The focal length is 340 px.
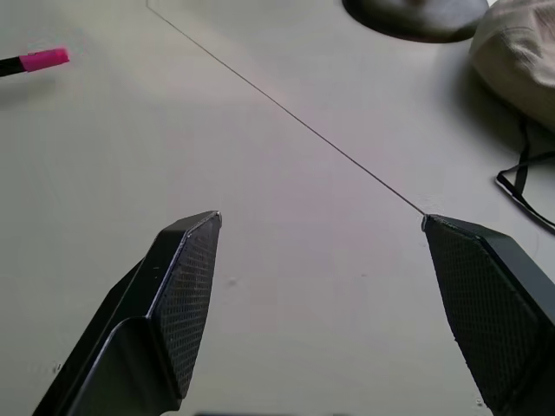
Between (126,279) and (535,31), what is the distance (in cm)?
33.3

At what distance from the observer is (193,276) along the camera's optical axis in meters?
0.077

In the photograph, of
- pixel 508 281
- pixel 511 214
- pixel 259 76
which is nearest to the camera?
pixel 508 281

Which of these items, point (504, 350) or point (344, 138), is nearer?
point (504, 350)

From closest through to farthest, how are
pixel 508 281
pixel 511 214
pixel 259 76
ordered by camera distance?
pixel 508 281
pixel 511 214
pixel 259 76

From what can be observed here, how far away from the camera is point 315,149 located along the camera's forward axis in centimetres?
26.7

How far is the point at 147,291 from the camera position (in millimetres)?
62

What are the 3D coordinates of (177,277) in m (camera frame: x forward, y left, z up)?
(0.068, 0.019, -0.014)

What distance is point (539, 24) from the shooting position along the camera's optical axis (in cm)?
26.7

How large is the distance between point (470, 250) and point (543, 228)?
204 mm

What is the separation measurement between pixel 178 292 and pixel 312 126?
23.6 centimetres

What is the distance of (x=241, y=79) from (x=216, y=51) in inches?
2.17

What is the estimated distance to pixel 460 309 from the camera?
0.080m

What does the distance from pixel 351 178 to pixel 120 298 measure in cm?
21.1

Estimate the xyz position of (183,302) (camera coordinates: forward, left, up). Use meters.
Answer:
(0.070, 0.018, -0.019)

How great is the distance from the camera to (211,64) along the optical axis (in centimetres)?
33.2

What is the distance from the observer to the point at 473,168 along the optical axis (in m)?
0.257

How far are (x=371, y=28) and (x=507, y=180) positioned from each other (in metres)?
0.229

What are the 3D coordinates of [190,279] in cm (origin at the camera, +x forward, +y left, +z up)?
(7.5, 1.8, -1.6)

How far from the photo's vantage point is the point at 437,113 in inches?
11.53

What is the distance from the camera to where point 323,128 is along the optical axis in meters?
0.280

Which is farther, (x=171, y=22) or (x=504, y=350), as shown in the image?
(x=171, y=22)

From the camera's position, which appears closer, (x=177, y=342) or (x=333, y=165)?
(x=177, y=342)
